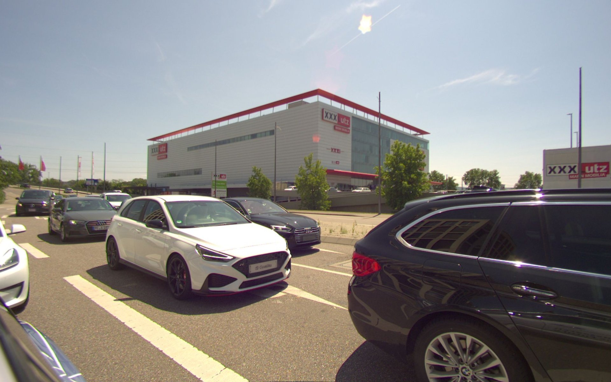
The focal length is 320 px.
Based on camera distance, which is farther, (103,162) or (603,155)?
(103,162)

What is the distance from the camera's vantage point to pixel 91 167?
74239 mm

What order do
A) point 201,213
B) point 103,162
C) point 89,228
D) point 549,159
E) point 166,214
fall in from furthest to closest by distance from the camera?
point 103,162 > point 549,159 > point 89,228 > point 201,213 > point 166,214

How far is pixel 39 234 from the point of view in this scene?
490 inches

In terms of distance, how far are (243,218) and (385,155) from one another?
3015cm

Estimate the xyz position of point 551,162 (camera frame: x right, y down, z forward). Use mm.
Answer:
(23648, -2503, 29932)

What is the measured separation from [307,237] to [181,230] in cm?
362

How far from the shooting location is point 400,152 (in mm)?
33350

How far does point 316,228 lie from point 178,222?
391cm

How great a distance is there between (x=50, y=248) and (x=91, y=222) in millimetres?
1375

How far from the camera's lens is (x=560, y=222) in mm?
1865

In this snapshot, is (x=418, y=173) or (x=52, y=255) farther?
(x=418, y=173)

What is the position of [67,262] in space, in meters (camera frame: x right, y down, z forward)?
(-5.11, 1.54, 6.96)

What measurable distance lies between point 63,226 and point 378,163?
25796mm

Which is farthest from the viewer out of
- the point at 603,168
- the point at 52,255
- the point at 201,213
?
the point at 603,168

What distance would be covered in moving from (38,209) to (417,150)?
1305 inches

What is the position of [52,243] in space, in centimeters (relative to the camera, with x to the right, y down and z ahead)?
(-790, 165, 1010)

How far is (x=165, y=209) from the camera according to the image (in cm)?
511

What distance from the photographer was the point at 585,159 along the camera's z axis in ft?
92.4

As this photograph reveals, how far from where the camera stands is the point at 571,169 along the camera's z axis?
94.7 ft

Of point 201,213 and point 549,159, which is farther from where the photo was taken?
point 549,159

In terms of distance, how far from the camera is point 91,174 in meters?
74.1

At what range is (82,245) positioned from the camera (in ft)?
30.4
